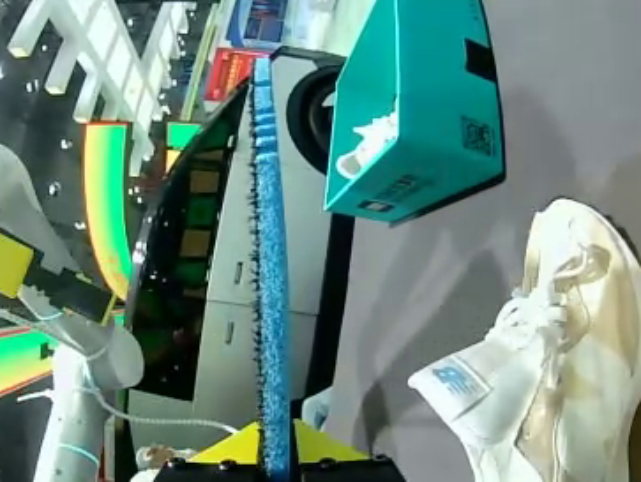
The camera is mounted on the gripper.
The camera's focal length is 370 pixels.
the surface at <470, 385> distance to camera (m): 0.18
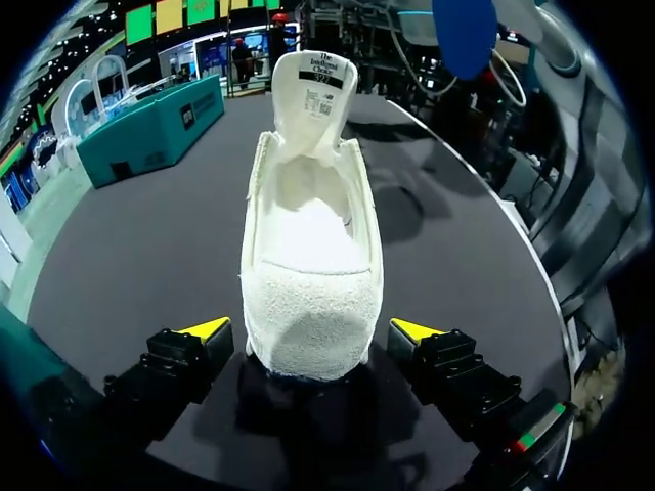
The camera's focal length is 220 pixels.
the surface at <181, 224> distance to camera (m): 0.23
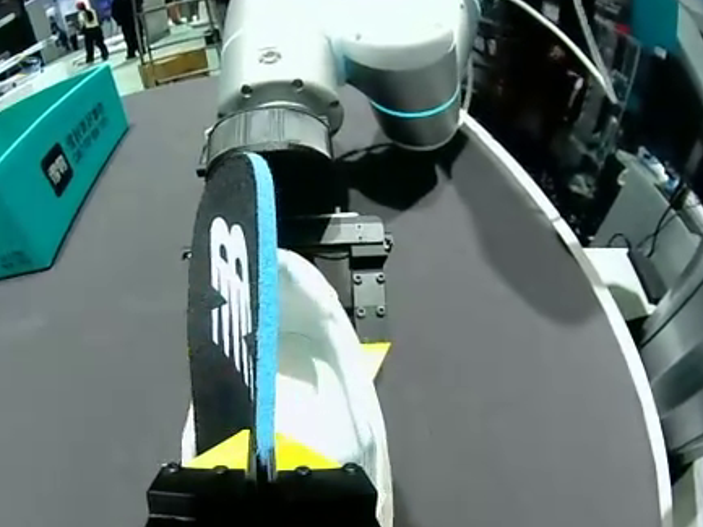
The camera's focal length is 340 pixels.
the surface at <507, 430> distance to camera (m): 0.22
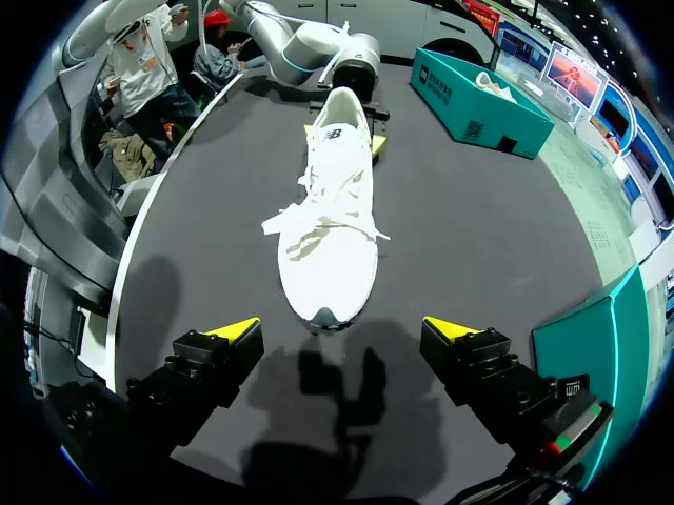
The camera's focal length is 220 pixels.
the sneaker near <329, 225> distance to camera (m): 0.19
